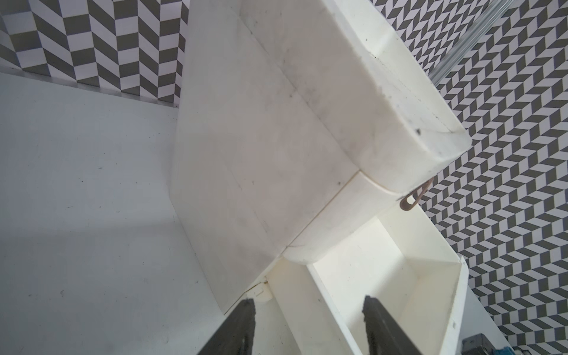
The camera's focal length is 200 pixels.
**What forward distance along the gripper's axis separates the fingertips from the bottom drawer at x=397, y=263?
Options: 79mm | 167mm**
167mm

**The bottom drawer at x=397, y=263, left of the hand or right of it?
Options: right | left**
right

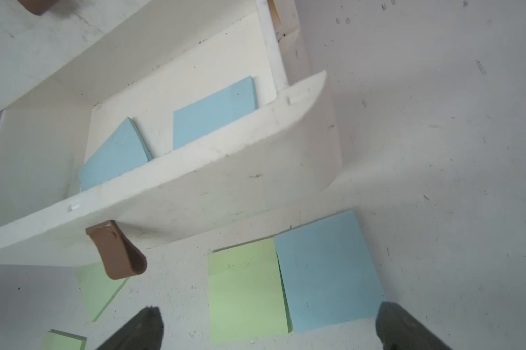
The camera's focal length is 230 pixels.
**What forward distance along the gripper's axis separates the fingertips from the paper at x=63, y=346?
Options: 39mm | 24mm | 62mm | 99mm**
99mm

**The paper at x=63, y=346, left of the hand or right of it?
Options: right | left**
left

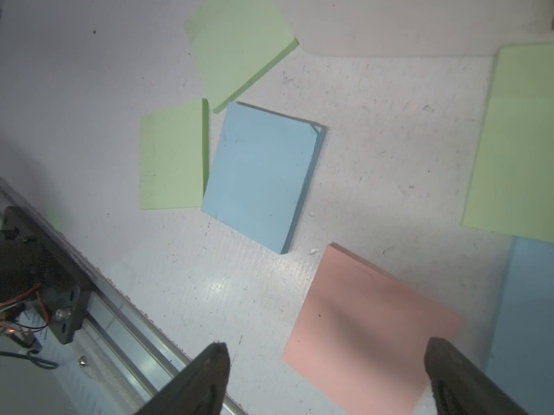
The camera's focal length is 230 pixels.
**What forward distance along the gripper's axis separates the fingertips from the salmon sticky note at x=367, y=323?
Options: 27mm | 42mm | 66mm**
27mm

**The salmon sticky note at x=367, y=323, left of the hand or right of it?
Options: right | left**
right

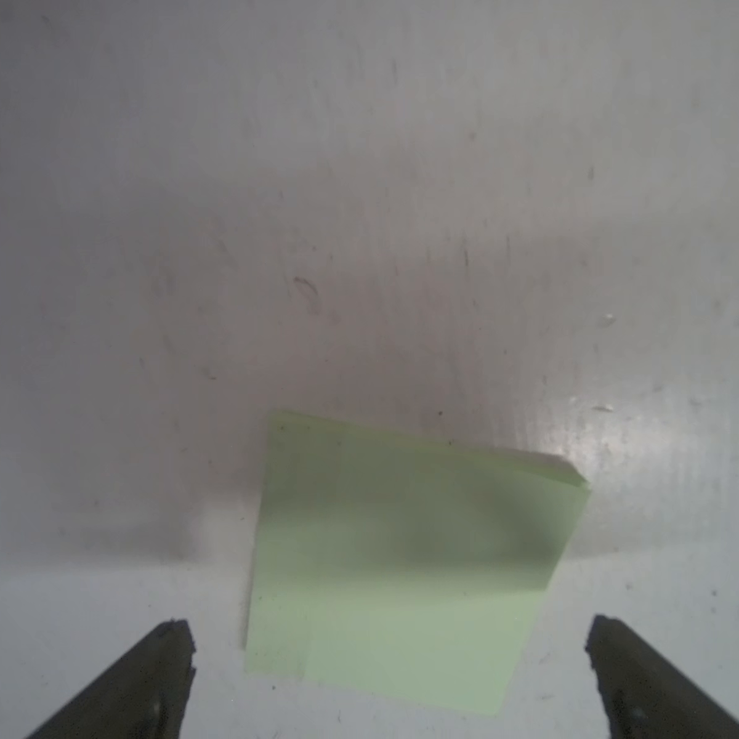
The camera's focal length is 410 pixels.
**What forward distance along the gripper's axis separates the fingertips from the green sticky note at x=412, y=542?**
20mm

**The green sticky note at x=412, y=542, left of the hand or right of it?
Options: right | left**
right

